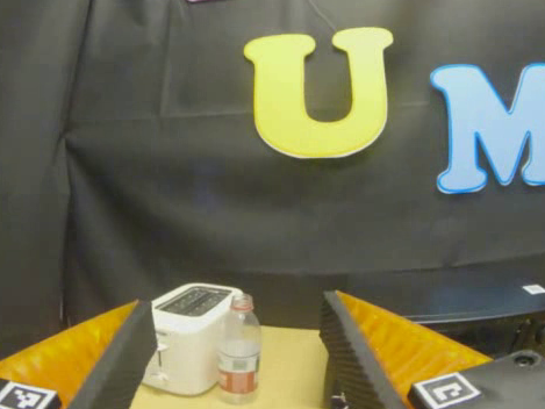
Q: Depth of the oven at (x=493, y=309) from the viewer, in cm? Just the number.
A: 44.3
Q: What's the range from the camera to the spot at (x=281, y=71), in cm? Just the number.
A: 82.7
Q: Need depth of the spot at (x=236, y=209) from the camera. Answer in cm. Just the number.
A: 85.3
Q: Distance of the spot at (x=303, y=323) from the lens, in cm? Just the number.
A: 84.8
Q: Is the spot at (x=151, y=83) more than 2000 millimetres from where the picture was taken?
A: no
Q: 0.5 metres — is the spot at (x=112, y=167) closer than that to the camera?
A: no
